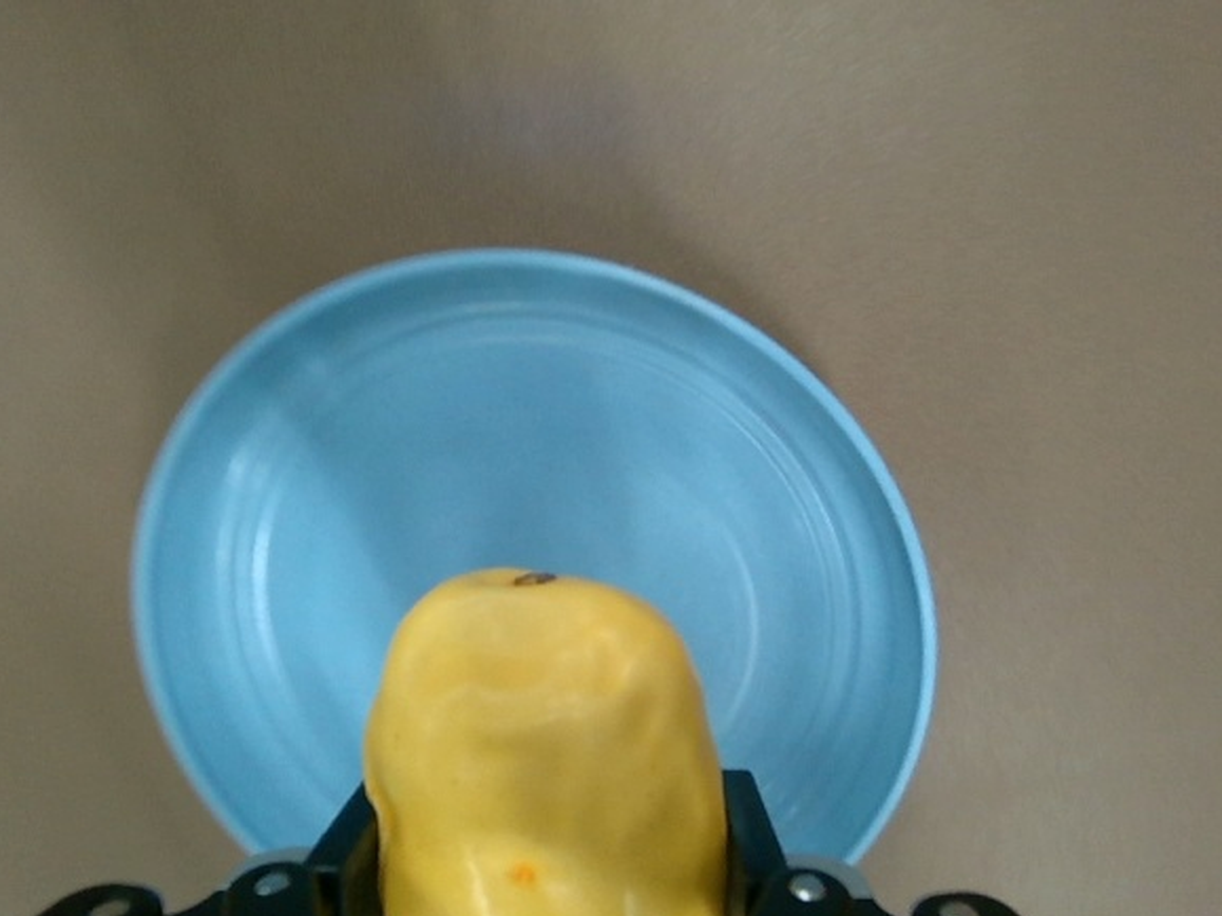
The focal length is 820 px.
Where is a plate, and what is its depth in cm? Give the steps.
Position in the image: (463, 410)
Opposite edges: (136, 545), (923, 559)
Size in pixels = √((923 − 136)² + (559 − 545)²) = 787 px
True size ≈ 18.7 cm
Depth = focal length × true size / size in pixels = 820 × 18.7 / 787 = 19.5 cm
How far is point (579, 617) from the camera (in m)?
0.13
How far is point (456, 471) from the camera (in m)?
0.20
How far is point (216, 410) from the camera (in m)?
0.19
